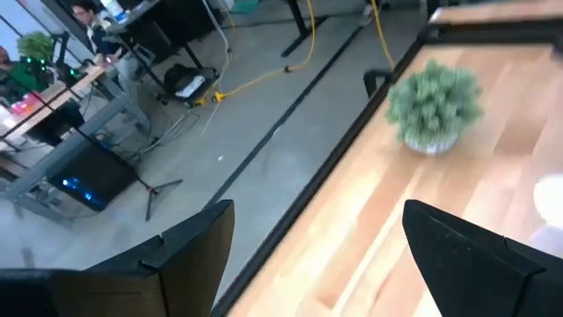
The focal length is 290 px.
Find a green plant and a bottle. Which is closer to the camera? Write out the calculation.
Green plant: pixel (36, 42), depth ~ 208.7 cm
Bottle: pixel (118, 13), depth ~ 245.6 cm
Comparison: 208.7 < 245.6
Answer: green plant
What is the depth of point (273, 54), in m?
3.135
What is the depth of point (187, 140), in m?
2.648
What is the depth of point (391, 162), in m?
0.537
